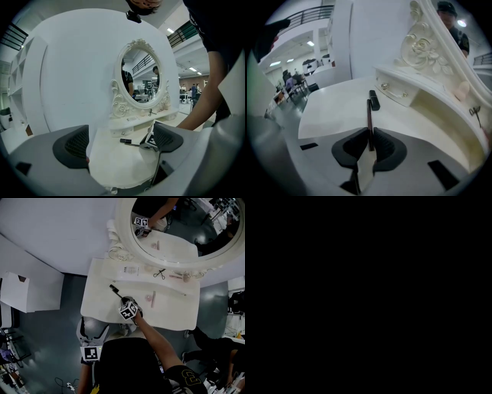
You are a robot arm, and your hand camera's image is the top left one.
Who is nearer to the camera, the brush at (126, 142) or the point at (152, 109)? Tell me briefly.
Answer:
The closer one is the brush at (126, 142).
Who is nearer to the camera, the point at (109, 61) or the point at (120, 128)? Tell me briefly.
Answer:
The closer one is the point at (120, 128).
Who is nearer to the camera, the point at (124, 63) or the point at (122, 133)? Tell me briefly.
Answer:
The closer one is the point at (122, 133).
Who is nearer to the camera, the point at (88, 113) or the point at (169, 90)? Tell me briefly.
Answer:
The closer one is the point at (88, 113).
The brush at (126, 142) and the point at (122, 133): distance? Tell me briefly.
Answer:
Just about 6.4cm.
